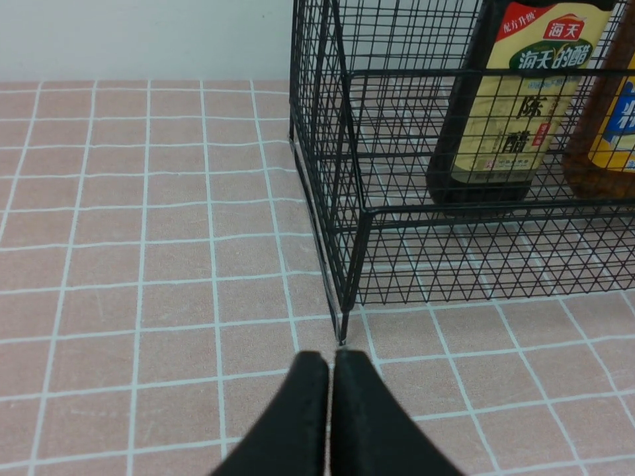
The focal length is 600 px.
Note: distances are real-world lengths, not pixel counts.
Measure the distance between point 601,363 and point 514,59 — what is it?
7.86 inches

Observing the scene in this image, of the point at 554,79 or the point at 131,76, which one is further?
the point at 131,76

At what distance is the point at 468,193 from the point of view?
411 millimetres

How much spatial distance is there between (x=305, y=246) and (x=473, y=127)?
0.481ft

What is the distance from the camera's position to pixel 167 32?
552mm

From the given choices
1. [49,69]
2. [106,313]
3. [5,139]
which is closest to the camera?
[106,313]

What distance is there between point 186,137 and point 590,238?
344 mm

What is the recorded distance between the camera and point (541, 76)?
33.3cm

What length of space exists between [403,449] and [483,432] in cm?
28.7

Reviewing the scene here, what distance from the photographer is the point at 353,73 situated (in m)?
0.312

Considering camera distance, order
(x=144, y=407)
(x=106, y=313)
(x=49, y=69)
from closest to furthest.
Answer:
(x=144, y=407) → (x=106, y=313) → (x=49, y=69)

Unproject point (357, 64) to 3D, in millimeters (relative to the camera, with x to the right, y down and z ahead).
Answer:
(40, -173, 598)

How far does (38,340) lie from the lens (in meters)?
0.360

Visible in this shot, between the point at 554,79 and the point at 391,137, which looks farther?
the point at 391,137

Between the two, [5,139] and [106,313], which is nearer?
[106,313]

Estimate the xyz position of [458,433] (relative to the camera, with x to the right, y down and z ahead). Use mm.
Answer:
(80, 111, 339)

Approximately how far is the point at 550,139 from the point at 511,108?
0.043m

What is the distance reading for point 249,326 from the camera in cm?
38.2

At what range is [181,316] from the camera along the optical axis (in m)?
0.383

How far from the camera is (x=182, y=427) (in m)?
0.328

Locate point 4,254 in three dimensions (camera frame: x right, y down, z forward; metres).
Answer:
(-0.211, 0.011, 0.406)

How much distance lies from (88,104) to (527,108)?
383 mm

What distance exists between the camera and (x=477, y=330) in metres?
0.392
